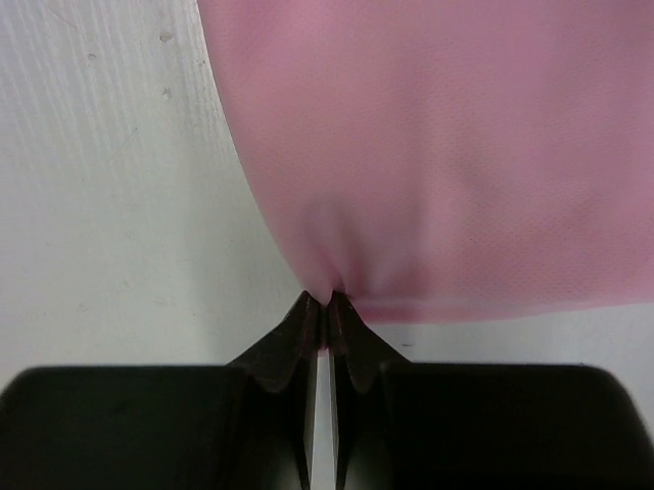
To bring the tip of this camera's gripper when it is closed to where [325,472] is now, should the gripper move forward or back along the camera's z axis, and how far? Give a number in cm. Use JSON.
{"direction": "forward", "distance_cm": 3.8}

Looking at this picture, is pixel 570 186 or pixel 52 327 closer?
pixel 570 186

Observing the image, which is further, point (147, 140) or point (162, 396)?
point (147, 140)

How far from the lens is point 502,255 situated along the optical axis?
0.457 ft

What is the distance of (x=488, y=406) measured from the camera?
3.1cm

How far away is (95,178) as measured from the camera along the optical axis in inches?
5.76

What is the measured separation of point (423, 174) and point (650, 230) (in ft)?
0.25

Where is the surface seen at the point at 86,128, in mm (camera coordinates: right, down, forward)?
(-83, -41, 140)

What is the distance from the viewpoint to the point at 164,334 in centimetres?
16.7

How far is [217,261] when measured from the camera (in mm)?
154

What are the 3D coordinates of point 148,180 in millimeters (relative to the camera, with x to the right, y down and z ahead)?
(-63, -23, 145)

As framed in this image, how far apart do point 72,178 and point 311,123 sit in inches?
3.59

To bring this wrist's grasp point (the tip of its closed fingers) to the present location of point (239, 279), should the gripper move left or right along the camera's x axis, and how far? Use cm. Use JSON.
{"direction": "left", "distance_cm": 3.2}

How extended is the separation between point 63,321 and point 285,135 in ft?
0.41

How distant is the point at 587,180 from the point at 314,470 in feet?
0.54

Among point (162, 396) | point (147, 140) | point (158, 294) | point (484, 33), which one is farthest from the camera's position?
point (158, 294)

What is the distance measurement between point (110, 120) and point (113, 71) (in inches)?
0.64

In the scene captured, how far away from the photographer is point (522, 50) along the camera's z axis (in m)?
0.12

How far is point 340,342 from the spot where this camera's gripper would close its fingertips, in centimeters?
5.1

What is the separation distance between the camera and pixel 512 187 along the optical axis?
13.2 centimetres

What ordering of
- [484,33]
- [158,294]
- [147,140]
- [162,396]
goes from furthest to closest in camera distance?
1. [158,294]
2. [147,140]
3. [484,33]
4. [162,396]

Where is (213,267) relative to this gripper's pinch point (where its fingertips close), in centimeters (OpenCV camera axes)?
(-4.2, -1.1, 0.6)

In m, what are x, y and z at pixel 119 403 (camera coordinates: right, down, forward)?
(-0.016, 0.013, 0.031)

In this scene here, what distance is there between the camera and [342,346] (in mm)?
93

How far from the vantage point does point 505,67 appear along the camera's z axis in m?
0.12

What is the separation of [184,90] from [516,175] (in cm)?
11.3
